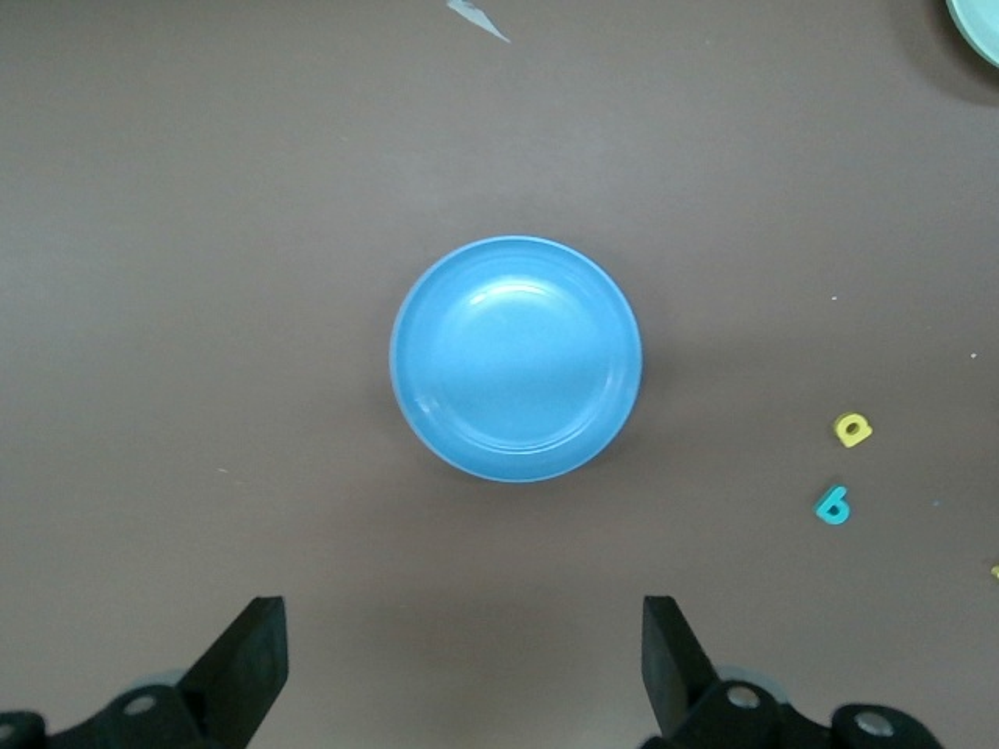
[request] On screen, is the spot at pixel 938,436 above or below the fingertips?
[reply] above
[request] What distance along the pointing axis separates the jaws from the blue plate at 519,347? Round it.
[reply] 34 cm
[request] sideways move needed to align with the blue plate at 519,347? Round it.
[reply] 2 cm right
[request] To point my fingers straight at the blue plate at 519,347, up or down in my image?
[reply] up
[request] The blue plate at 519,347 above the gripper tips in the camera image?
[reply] yes
